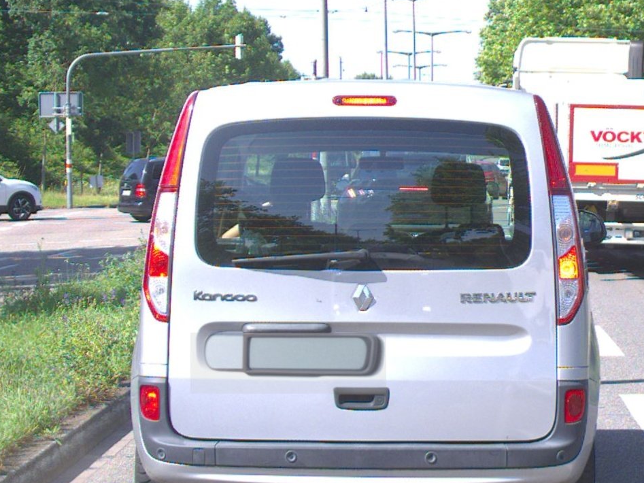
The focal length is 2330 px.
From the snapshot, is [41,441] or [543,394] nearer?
[543,394]

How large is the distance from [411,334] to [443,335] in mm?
117

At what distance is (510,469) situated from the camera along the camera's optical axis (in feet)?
26.5

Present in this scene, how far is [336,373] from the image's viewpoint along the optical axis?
8.14 meters

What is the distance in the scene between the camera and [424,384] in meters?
8.10

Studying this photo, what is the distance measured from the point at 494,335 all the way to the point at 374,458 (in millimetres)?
591

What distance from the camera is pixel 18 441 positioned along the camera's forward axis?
10598mm

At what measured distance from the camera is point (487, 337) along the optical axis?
8.07 metres

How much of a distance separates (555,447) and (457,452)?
1.12 feet

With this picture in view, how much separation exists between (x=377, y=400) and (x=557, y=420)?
2.07 ft

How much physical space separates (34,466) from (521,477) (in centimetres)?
314

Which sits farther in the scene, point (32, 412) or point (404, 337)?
point (32, 412)

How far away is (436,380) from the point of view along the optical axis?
836cm

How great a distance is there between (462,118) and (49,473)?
10.7ft

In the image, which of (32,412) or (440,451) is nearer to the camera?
(440,451)

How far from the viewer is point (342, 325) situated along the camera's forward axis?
8.08m

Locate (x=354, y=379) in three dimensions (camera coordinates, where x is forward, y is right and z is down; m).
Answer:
(8.11, 0.11, 0.48)

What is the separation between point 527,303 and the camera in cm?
808

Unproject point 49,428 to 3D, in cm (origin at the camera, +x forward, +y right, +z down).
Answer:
(1127, -130, 89)

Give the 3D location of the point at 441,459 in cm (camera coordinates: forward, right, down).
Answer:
(807, 41, 75)

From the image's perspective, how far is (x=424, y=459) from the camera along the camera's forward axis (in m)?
8.06
